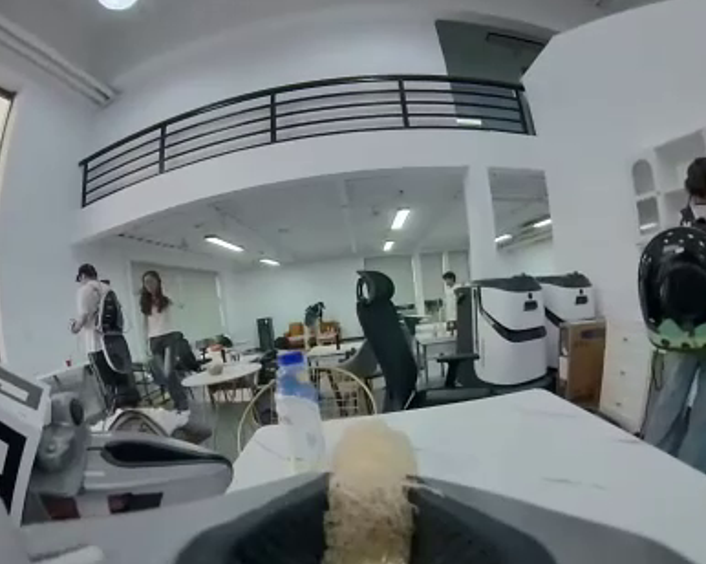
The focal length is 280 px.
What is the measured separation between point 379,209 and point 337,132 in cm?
187.4

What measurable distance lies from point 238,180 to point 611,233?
363.8cm

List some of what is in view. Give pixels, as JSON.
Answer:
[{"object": "brush", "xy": [370, 506]}]

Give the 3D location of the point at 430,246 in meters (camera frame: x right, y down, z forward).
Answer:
(1.728, -0.834, 6.135)

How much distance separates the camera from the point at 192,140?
316.5 cm

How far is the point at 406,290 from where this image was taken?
621.4cm

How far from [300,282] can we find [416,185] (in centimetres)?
325.0

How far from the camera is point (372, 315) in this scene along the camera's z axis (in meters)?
1.166

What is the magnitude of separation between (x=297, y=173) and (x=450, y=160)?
5.358ft

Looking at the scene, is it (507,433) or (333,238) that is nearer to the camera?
(507,433)

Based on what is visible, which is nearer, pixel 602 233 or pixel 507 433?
pixel 507 433

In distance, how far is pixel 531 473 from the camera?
0.913 ft

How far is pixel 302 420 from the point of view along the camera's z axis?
37.4 cm

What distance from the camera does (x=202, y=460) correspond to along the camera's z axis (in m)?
0.158

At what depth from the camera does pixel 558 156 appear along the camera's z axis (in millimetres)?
2480

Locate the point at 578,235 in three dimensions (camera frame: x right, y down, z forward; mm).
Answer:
(2197, -562, 2276)

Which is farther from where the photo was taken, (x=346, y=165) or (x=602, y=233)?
(x=346, y=165)

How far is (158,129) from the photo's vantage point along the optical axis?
3.173 meters
